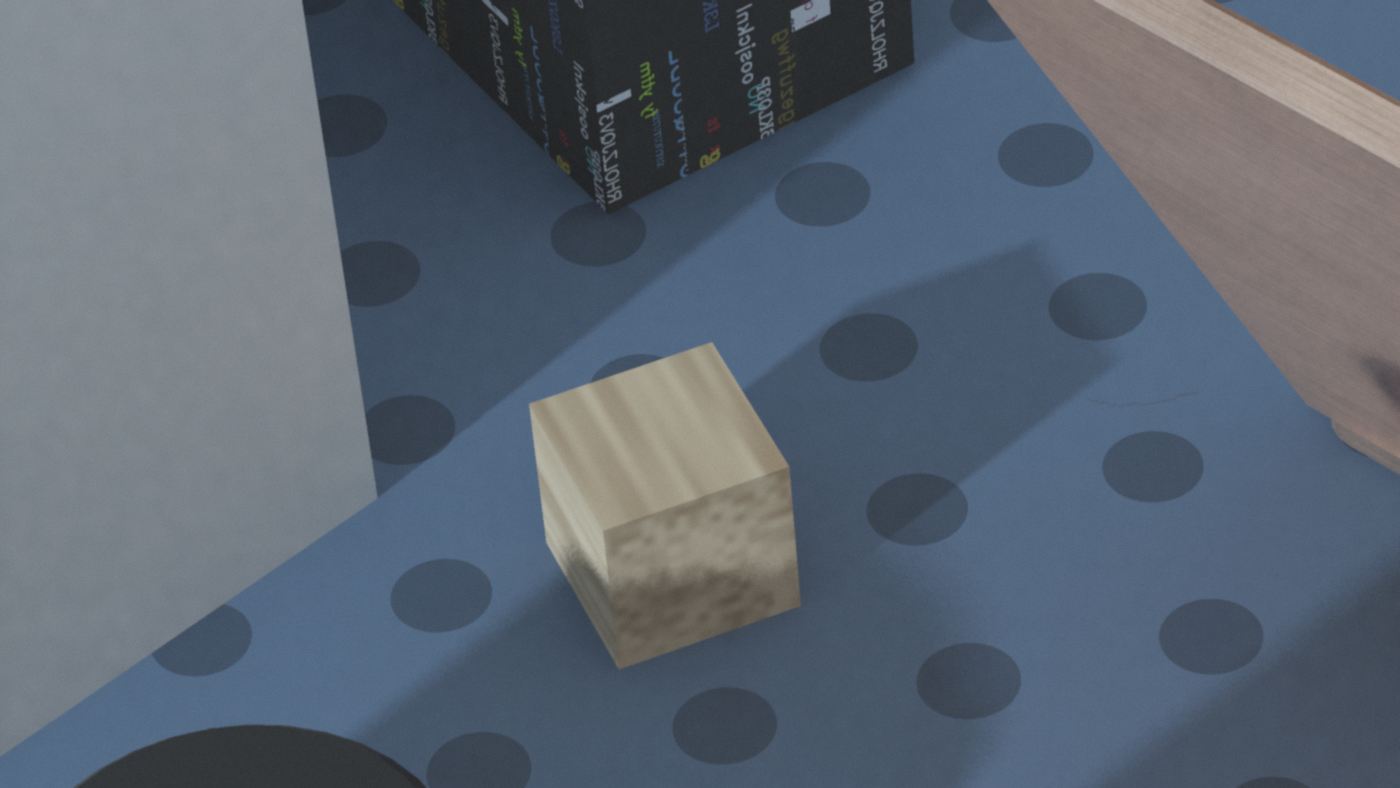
The segment joining the block at x=666, y=504 and the spot at x=1058, y=485 has a length of 0.08 meters.
The estimated depth of the block at x=666, y=504 from the camera is 0.95 meters.
The spot at x=1066, y=682 appears at a camera distance of 0.96 meters.
The distance from the spot at x=576, y=42 to the spot at x=1370, y=491 is 0.16 meters.
The spot at x=392, y=482 and the spot at x=1066, y=682 are 0.12 meters apart.
From the lens, the spot at x=1058, y=485 is about 1.00 meters away.
